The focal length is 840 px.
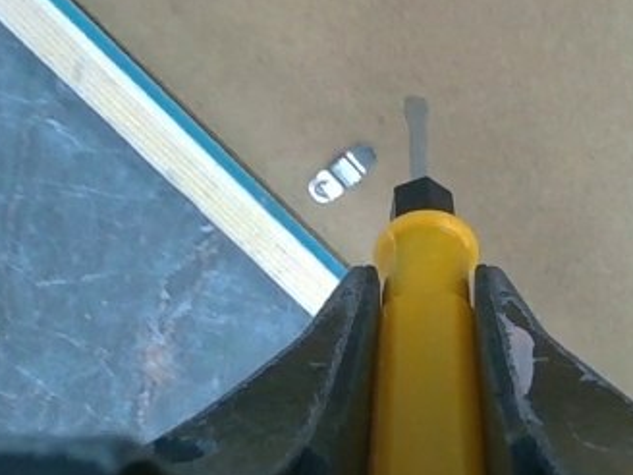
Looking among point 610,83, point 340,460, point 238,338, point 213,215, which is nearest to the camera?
point 340,460

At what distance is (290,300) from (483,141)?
0.083 metres

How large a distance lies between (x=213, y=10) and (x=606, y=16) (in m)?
0.109

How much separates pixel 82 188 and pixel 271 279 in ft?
0.212

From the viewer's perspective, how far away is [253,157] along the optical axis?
0.250 metres

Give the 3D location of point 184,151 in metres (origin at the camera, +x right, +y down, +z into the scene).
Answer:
(-0.036, -0.025, 0.243)

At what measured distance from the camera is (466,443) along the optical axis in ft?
0.247

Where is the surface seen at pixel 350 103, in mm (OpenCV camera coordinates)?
(10, -39, 239)

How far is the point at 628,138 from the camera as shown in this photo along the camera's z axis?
0.229 meters

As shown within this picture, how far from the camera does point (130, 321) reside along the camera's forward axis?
0.941ft

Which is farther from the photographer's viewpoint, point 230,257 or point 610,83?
point 230,257

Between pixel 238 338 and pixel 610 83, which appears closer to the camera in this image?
pixel 610 83

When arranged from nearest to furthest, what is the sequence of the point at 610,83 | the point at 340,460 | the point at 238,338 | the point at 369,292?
the point at 340,460, the point at 369,292, the point at 610,83, the point at 238,338

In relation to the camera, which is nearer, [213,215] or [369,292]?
[369,292]

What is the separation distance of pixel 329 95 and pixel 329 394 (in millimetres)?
159

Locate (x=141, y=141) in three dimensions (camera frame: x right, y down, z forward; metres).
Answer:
(-0.048, -0.027, 0.243)

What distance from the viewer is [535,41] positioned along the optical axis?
224 millimetres

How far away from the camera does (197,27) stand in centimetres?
23.8

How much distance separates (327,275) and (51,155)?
0.093 m

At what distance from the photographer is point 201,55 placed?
24.0 cm

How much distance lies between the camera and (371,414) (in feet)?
0.279

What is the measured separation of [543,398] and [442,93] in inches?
6.21

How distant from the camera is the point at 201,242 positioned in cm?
27.1
